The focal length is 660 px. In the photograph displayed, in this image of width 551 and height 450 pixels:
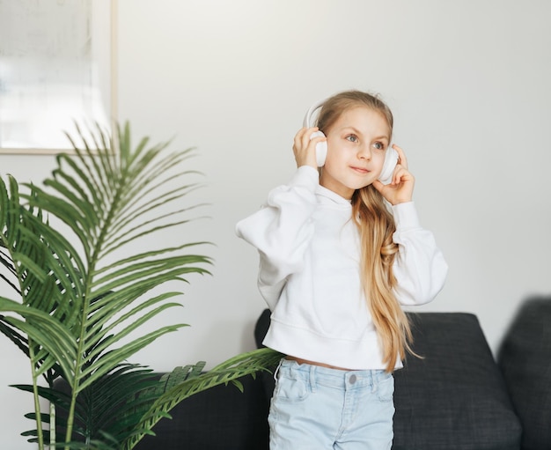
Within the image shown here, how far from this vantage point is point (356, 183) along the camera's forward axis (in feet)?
4.54

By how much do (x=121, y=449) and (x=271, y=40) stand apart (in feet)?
4.70

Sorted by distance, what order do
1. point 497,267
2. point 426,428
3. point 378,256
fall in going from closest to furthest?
point 378,256
point 426,428
point 497,267

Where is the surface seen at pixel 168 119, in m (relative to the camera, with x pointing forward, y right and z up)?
(2.07, -0.33, 0.33)

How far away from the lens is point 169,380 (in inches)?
48.0

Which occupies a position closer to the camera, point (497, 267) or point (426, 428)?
point (426, 428)

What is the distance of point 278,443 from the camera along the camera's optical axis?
132 centimetres

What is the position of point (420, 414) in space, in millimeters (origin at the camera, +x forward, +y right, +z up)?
(1850, 403, -527)

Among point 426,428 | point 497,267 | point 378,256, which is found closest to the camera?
point 378,256

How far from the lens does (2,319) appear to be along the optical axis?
1.09 metres

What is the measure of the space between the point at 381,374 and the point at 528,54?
1.42 m

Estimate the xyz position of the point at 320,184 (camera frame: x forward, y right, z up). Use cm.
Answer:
(147, 10, 9)

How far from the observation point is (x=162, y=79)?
206 cm

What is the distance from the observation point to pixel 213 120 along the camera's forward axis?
6.86 ft

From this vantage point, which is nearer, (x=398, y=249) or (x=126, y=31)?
(x=398, y=249)

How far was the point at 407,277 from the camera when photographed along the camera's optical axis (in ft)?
4.57

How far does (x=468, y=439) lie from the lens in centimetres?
183

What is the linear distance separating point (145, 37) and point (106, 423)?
1.24 meters

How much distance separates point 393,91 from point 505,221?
0.60 meters

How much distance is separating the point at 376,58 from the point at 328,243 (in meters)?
1.01

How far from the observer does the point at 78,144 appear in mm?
2090

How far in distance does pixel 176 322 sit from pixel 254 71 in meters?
0.83

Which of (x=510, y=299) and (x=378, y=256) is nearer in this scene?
(x=378, y=256)
